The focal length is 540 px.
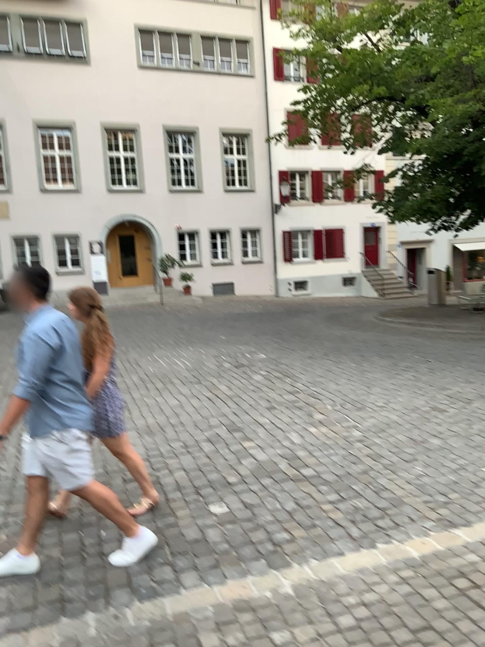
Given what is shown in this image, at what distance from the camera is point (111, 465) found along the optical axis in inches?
182

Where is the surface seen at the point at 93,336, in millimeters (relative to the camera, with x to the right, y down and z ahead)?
(-996, 97, 3580)

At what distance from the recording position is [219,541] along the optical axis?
3.44m

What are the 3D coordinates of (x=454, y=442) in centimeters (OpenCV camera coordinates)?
(193, 110, 492)

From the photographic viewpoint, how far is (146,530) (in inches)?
137

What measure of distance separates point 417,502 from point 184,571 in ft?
5.69

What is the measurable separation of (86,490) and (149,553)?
56cm

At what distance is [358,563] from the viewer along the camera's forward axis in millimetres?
3146

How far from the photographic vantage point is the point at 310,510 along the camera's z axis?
378 cm

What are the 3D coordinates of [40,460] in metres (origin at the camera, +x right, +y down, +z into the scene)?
(-1.15, 0.78, 3.06)

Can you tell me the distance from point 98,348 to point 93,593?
1.46m

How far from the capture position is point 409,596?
2836 mm

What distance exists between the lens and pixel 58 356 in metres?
2.88

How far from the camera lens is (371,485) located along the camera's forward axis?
13.6ft

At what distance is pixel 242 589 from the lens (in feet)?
9.68
